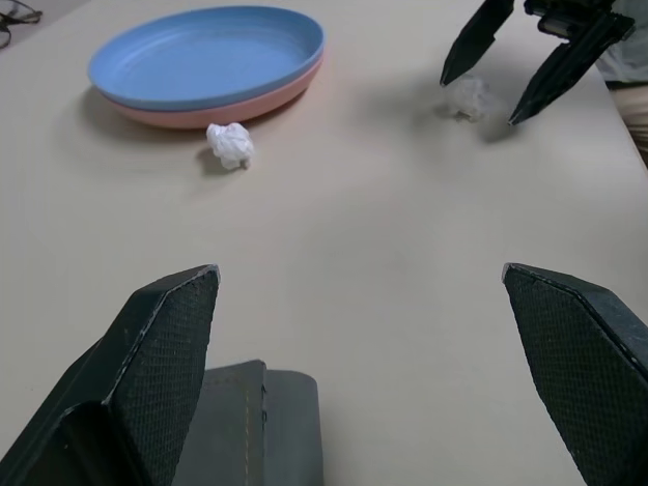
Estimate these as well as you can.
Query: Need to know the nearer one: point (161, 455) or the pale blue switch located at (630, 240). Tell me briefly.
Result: The camera can't see the pale blue switch from here.
